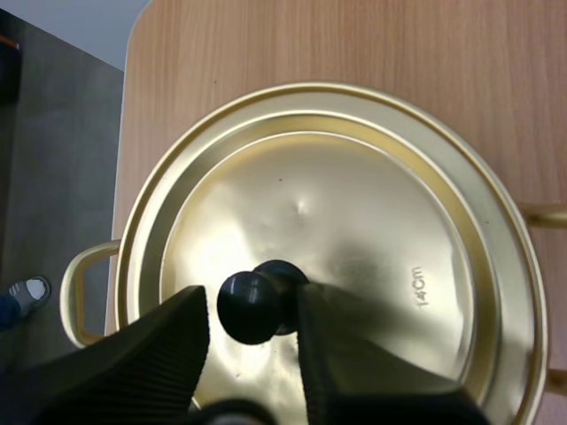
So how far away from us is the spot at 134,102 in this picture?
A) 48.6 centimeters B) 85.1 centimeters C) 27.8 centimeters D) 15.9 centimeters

C

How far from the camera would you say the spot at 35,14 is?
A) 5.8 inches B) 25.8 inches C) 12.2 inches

C

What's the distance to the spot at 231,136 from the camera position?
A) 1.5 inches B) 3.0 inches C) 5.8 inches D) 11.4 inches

C

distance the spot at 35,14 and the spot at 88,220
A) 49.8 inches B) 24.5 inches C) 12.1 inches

A

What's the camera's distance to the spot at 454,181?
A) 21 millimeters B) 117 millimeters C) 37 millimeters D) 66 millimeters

B

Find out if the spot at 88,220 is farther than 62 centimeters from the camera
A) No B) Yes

B

